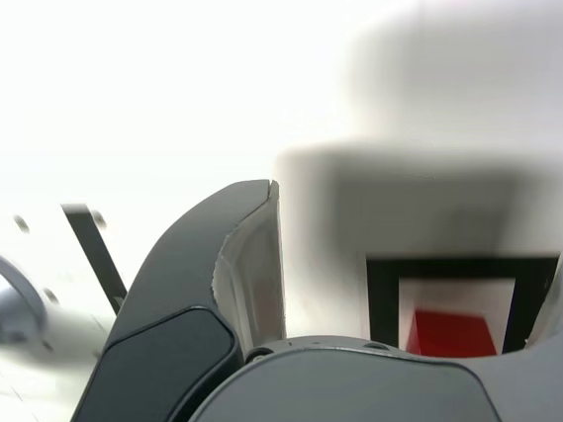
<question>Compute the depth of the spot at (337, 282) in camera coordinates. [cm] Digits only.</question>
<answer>23.7</answer>
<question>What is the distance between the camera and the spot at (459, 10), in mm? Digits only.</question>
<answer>156</answer>
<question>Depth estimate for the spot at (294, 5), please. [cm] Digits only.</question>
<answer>16.6</answer>
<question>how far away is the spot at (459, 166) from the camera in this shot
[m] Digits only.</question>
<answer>0.187</answer>
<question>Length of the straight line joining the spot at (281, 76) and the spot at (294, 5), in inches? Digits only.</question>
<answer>1.2</answer>
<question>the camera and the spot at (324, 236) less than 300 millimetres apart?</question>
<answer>Yes</answer>
